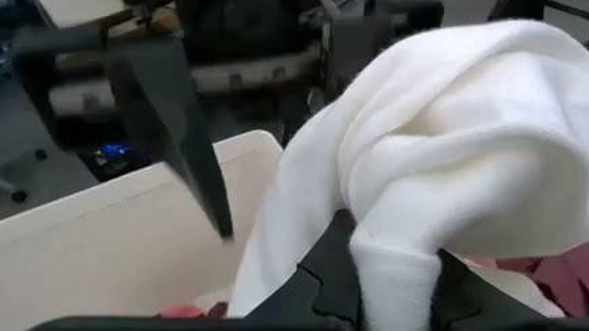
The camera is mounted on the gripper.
* **measured depth of the cloth at x=472, y=164:** 8.3 centimeters.
* **point x=108, y=133 camera range:** 20.1 centimeters.
* **range point x=335, y=150 to the cloth at x=472, y=164:** 3.7 centimeters.
* **point x=66, y=190 camera depth:** 246.0 centimeters.
* **closer to viewer point x=24, y=252 vs point x=507, y=105:** Point x=507, y=105.
* **camera proximity point x=335, y=150 vs point x=244, y=148:** Point x=335, y=150.
* **point x=59, y=97 z-depth:** 18.3 centimeters.
